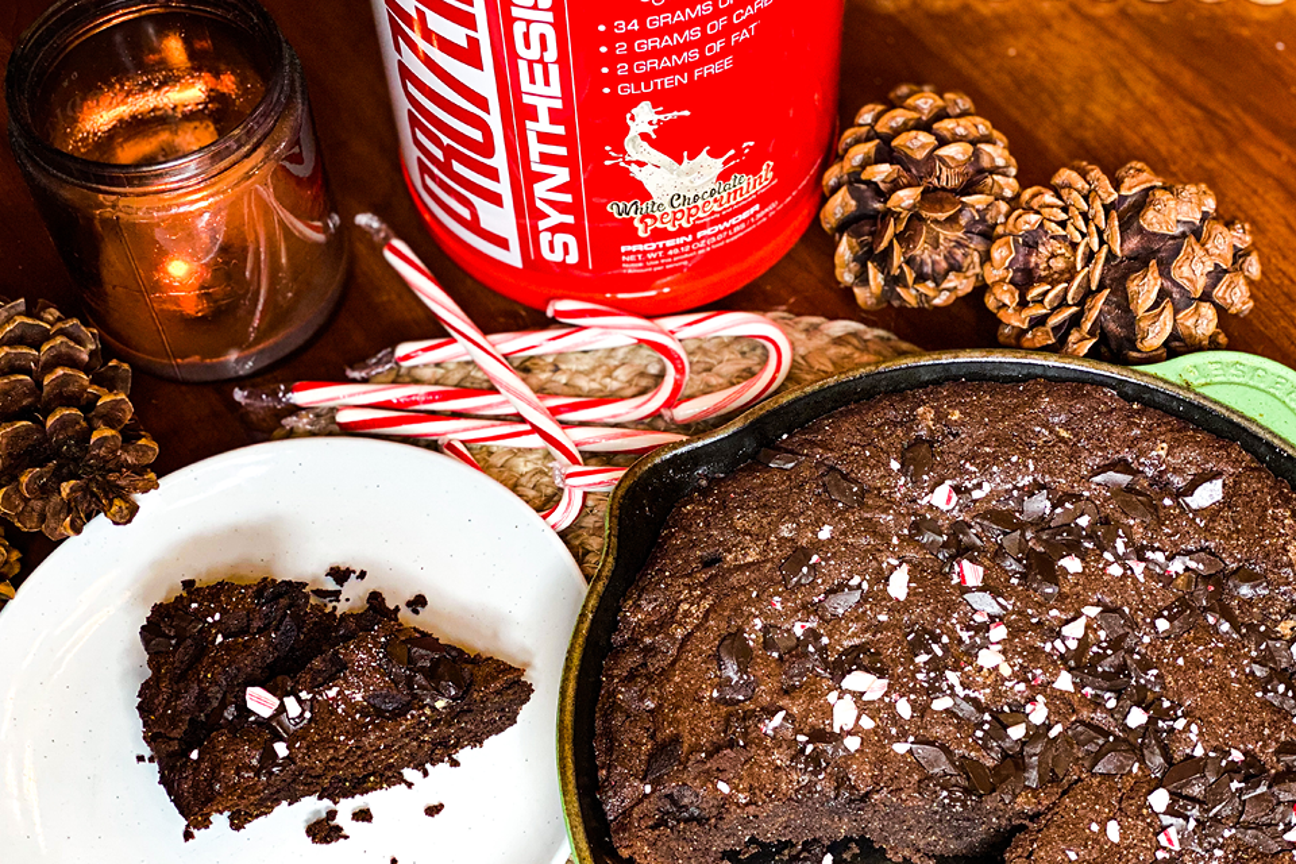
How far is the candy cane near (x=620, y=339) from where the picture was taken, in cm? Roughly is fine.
68 cm
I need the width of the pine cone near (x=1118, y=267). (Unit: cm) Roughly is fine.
6 cm
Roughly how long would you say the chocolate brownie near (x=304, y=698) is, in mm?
115 mm
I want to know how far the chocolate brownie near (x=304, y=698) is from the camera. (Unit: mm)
596 mm
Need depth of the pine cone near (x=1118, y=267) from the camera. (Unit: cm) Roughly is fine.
64 cm
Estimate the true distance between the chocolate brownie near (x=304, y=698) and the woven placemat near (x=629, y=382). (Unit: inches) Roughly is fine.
6 in
